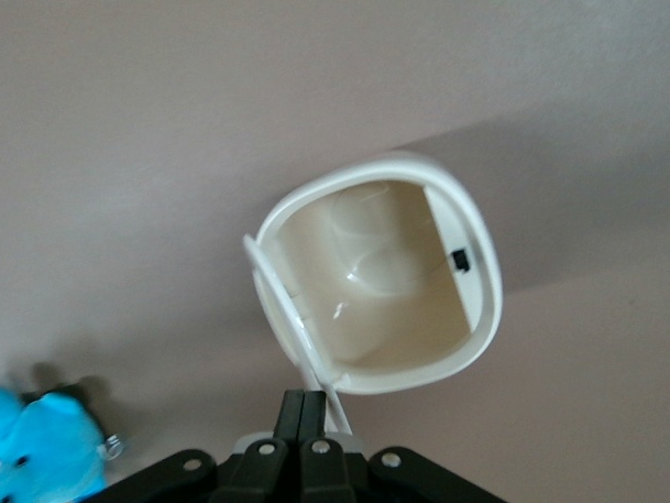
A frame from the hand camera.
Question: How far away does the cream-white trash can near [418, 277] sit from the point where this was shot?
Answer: 32.9 centimeters

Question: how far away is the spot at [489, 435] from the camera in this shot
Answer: 40.2 centimeters

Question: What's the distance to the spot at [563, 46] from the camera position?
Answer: 28.9 centimeters

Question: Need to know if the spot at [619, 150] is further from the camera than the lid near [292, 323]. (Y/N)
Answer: Y

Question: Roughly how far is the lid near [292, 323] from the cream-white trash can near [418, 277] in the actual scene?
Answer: 14.6 centimeters

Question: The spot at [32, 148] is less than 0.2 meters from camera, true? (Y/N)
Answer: N

